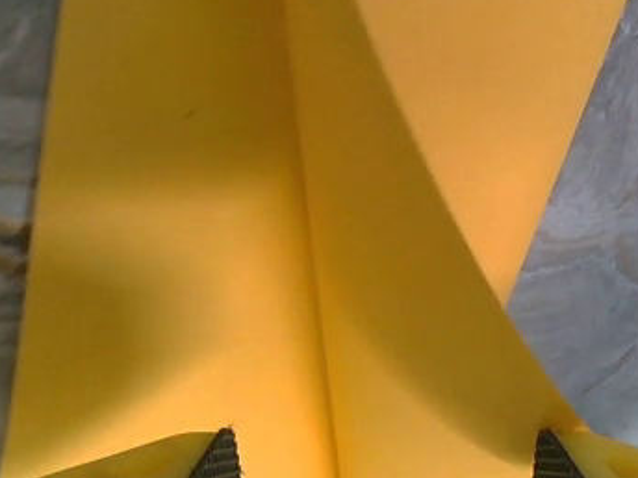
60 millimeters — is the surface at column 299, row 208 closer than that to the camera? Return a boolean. false
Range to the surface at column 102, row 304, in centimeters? The camera is 9.5 centimeters from the surface at column 102, row 304.
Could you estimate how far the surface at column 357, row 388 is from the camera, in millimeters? I'd say 118 millimeters.
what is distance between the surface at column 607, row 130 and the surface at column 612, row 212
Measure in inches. Around 0.9 inches.
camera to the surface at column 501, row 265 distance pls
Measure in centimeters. Around 14.4 centimeters.
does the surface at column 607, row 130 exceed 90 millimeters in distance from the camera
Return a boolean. true
